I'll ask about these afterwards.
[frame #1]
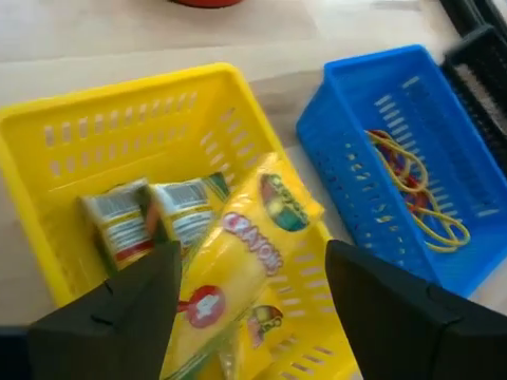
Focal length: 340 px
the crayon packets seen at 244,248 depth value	123 mm
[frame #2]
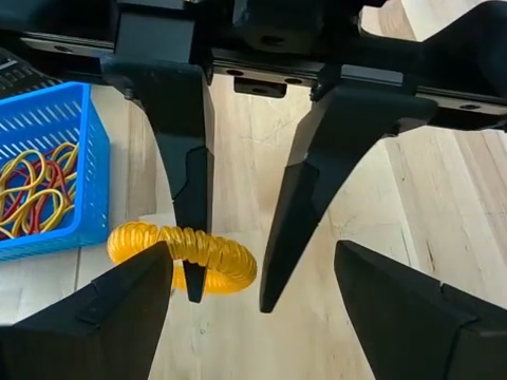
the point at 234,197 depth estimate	238 mm
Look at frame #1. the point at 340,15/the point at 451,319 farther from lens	the point at 340,15
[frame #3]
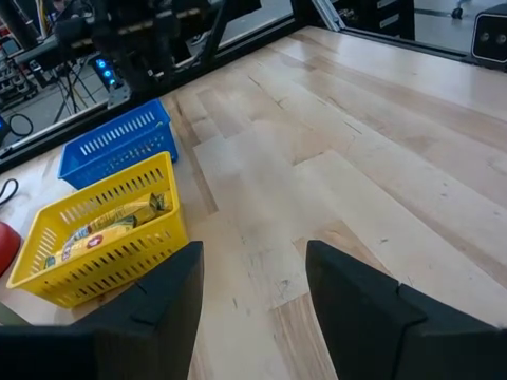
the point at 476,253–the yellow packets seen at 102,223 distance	295 mm
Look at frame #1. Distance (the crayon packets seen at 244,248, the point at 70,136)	89 mm
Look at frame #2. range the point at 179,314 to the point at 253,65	162 mm
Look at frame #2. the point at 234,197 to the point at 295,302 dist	79 mm
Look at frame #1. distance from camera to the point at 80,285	156 mm
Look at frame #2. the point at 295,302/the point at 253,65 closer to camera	the point at 253,65
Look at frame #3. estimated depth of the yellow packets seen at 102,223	310 mm
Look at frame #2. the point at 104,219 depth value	234 mm
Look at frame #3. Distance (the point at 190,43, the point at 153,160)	785 mm
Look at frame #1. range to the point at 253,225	125 mm
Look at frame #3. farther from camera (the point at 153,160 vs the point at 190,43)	the point at 190,43
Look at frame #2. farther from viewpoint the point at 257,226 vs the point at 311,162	the point at 257,226
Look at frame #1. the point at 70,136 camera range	141 mm
